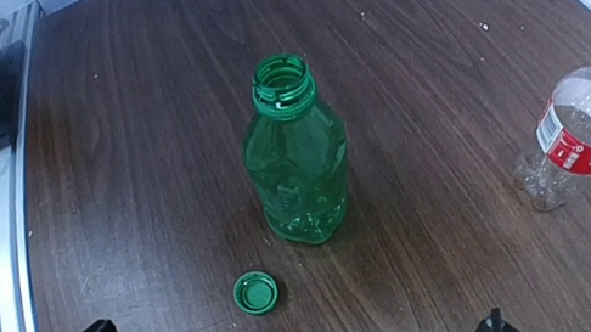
[request] One person says the green bottle at 294,150 is left of the small bottle at 584,125 in the camera view; another says right. Which word did the mistaken person use: left or right?
1: left
2: right
[reply] 2
[request] Tapping the green bottle at 294,150 on its left side as the camera sees it: will that move the green bottle at 294,150 away from the small bottle at 584,125?
1: yes
2: no
[reply] 2
